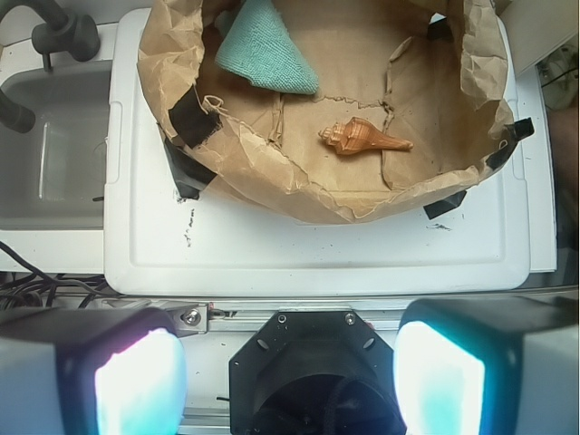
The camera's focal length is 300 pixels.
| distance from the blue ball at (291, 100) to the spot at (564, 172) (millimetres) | Not in this picture |
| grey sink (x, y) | (51, 154) |
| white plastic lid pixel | (299, 262) |
